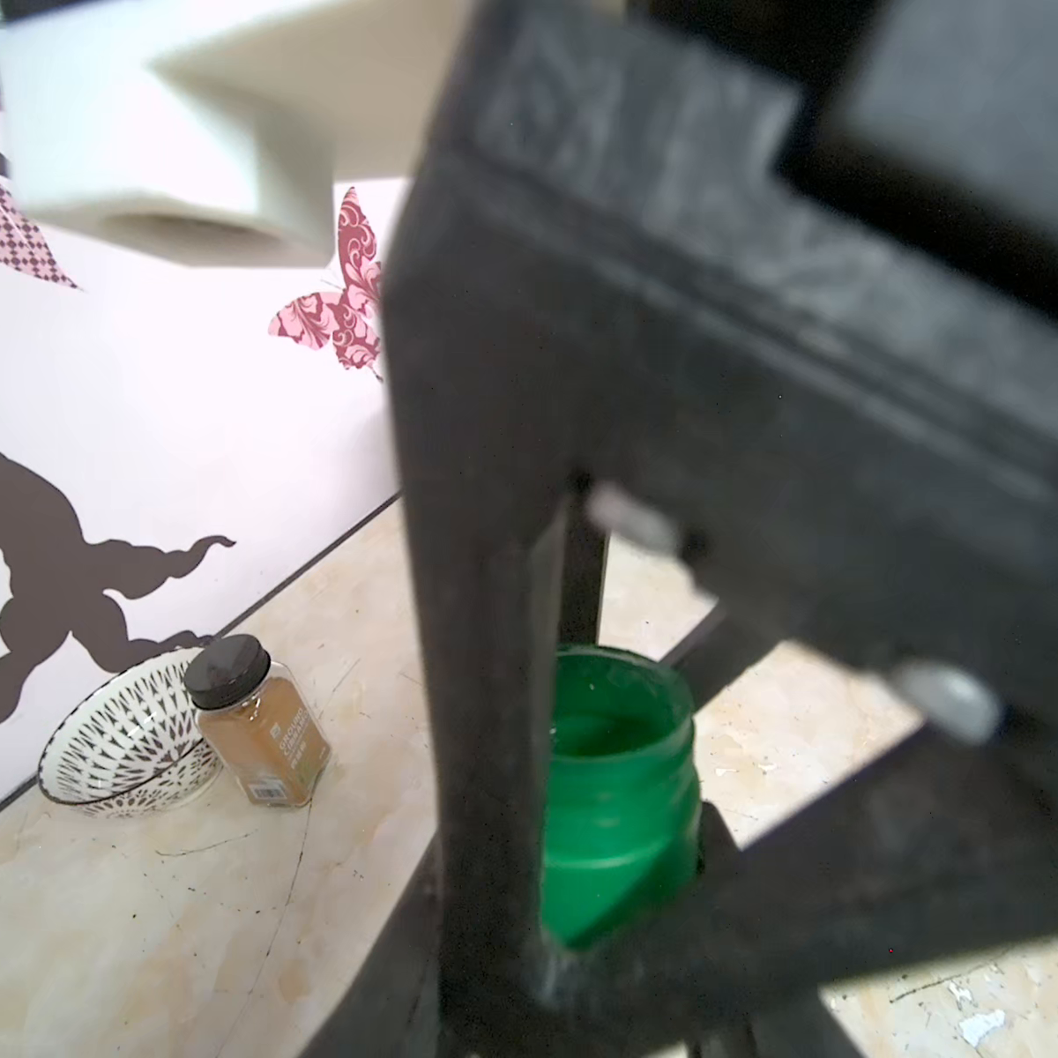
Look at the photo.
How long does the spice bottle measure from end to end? 11.1 cm.
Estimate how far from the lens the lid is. 34.2 cm.
